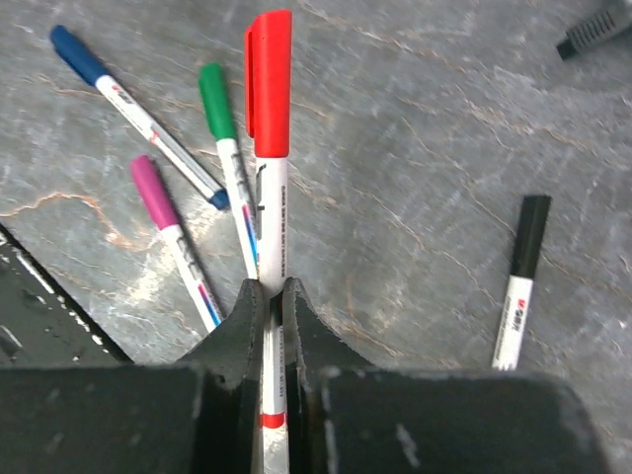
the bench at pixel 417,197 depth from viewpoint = 22.4 cm
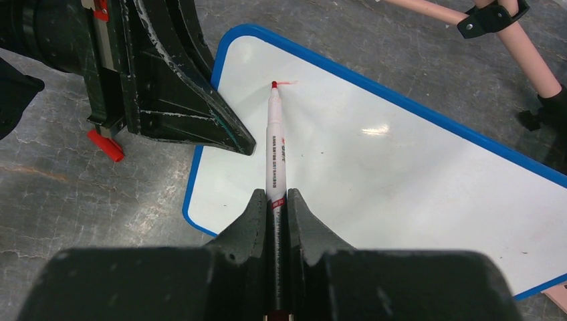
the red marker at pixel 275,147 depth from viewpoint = 15.1 cm
